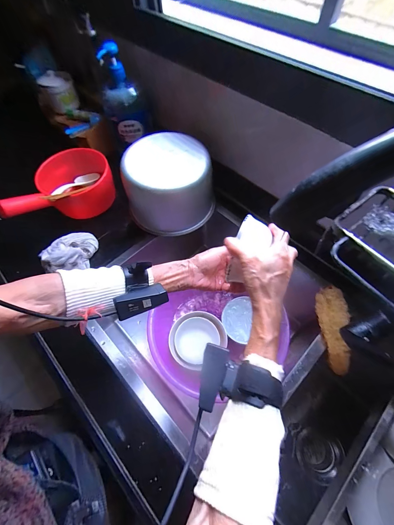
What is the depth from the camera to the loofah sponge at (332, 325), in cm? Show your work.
Edges: (325, 287), (347, 373)
Actual size across the view ≈ 17.6 cm
Apparent size = √((347 - 325)² + (373 - 287)²) = 89 px
Focal length ≈ 230 px
Depth = focal length × actual size / apparent size = 230 × 17.6 / 89 = 45.5 cm
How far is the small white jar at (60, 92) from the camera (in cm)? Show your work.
Edges: (49, 70), (65, 114)
Actual size across the view ≈ 14.0 cm
Apparent size = √((65 - 49)² + (114 - 70)²) = 47 px
Depth = focal length × actual size / apparent size = 230 × 14.0 / 47 = 68.5 cm
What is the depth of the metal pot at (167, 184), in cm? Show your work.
Edges: (167, 131), (167, 236)
Actual size across the view ≈ 26.1 cm
Apparent size = 236 - 131 = 105 px
Depth = focal length × actual size / apparent size = 230 × 26.1 / 105 = 57.2 cm
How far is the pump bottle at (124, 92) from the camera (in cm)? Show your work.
Edges: (98, 46), (139, 139)
Actual size across the view ≈ 26.4 cm
Apparent size = √((139 - 98)² + (139 - 46)²) = 102 px
Depth = focal length × actual size / apparent size = 230 × 26.4 / 102 = 59.5 cm
